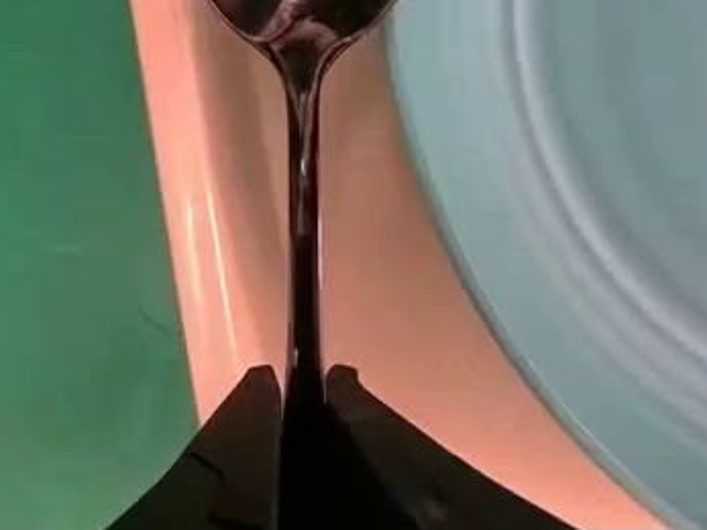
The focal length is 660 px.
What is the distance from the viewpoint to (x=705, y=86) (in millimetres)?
152

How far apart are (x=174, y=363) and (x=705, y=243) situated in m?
0.118

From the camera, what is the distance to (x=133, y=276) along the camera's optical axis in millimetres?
146

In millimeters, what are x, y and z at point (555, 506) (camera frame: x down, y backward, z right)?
(53, -152, 44)

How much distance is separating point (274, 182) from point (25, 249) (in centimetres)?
6.0

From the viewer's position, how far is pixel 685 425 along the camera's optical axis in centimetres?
14.7

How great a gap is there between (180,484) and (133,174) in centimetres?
9.9

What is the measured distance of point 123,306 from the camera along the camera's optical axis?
14.6cm

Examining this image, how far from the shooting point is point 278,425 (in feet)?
0.272

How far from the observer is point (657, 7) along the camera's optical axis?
0.151m

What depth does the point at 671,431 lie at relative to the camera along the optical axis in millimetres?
145

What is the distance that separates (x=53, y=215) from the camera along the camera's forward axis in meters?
0.145

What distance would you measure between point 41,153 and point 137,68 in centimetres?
3.0

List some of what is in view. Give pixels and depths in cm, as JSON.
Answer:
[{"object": "dark spoon", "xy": [300, 54], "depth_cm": 9.8}]

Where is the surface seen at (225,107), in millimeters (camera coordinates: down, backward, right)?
(-34, -139, -27)
